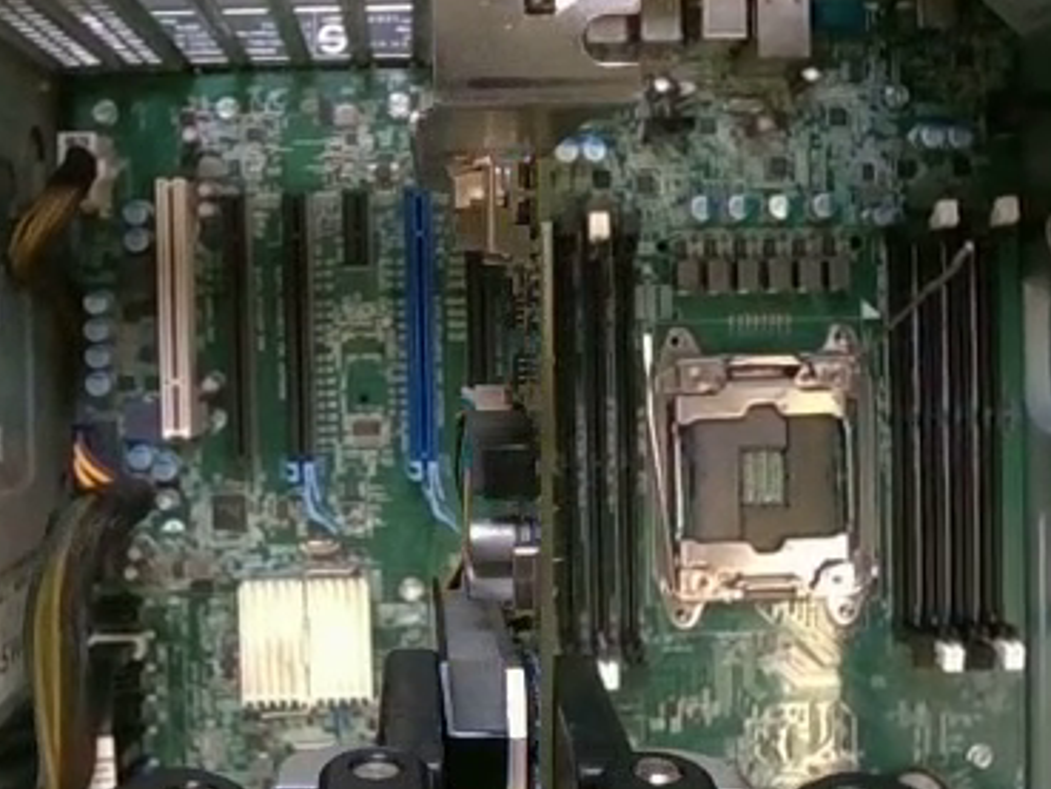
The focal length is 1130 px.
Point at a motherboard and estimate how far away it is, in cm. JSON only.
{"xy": [747, 303], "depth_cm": 38.0}
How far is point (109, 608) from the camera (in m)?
0.38
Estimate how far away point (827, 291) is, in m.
0.38
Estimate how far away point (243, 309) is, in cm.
37.9
